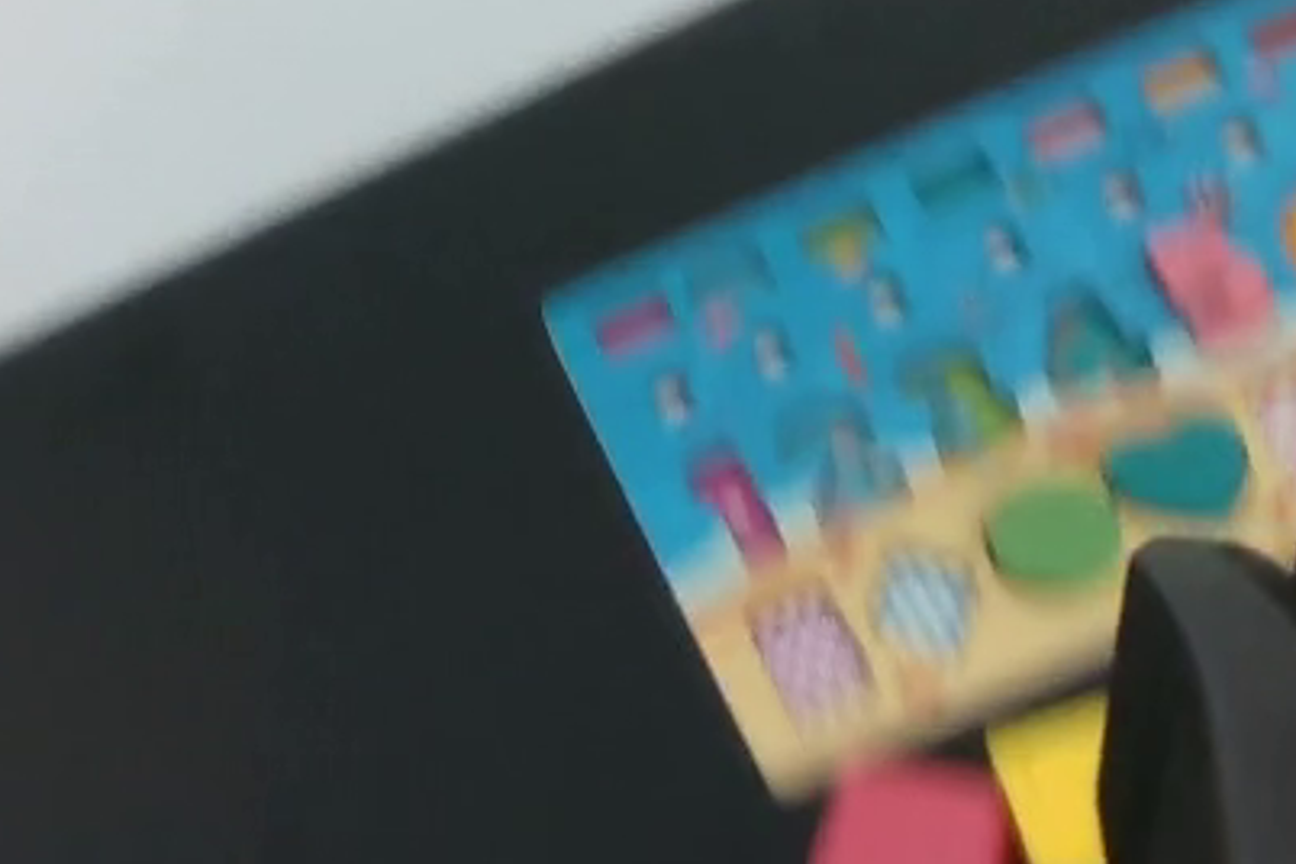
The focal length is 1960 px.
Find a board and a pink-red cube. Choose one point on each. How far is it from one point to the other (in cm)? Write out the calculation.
Board: at (1168, 288), depth ≈ 58.9 cm
Pink-red cube: at (917, 836), depth ≈ 46.1 cm
Difference in the image plane ≈ 15.8 cm
Depth difference = 58.9 − 46.1 = 12.8 cm
Total distance = √(difference in the image plane² + depth difference²) = √(15.8² + 12.8²) = 20.3 cm
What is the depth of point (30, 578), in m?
0.628
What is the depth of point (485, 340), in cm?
65.0
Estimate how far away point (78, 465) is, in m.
0.658
